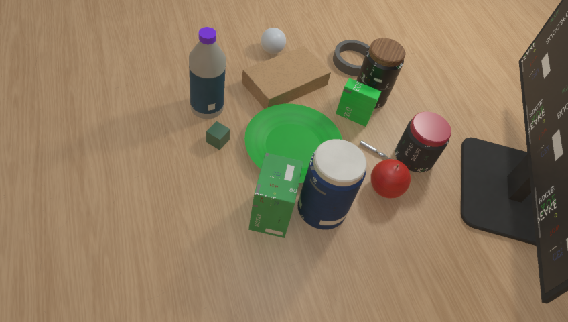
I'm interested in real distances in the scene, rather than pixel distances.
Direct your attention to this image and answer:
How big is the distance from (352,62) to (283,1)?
0.254 meters

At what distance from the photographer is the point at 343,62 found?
1070mm

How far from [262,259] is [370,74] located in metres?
0.425

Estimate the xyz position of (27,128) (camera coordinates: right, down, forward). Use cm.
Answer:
(-47.2, -6.0, 88.3)

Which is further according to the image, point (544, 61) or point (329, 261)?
point (544, 61)

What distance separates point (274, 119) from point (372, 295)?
387 mm

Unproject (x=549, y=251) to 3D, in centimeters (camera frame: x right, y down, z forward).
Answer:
(39.8, 13.5, 72.0)

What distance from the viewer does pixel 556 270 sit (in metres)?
0.691

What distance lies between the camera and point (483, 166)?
96.5 centimetres

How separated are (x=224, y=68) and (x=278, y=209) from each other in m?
0.290

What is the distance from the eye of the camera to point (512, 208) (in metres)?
0.913

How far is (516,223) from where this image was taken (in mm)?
893

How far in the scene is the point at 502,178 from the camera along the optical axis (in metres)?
0.953

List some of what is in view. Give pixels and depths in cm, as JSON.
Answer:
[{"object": "plate", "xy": [289, 133], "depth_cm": 95.4}, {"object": "box", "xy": [358, 102], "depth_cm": 95.6}, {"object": "ball", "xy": [273, 40], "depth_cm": 104.5}, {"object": "jar", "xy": [331, 184], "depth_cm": 73.0}]

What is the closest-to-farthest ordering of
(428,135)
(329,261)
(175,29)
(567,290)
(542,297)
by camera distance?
(567,290) < (542,297) < (329,261) < (428,135) < (175,29)

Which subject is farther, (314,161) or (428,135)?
(428,135)

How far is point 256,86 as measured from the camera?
97.6 cm

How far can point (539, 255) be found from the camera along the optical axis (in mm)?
745
